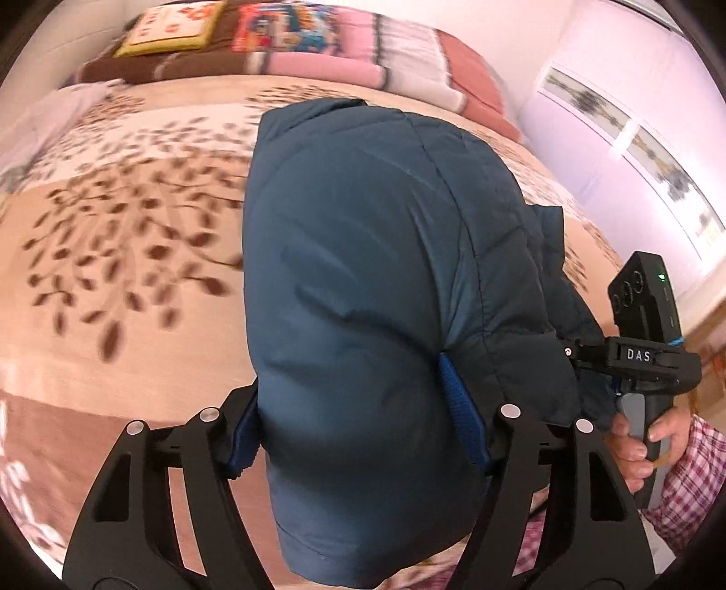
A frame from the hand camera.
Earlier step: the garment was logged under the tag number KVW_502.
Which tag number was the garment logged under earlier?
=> Tag number KVW_502
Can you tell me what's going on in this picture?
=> A gripper is holding a dark blue puffy garment above a bed with a leaf-patterned cover, while a hand at the right holds a second gripper device.
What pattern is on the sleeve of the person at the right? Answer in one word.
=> Checked
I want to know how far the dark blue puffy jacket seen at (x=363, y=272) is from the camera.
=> 104 mm.
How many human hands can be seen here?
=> There is one hand in view.
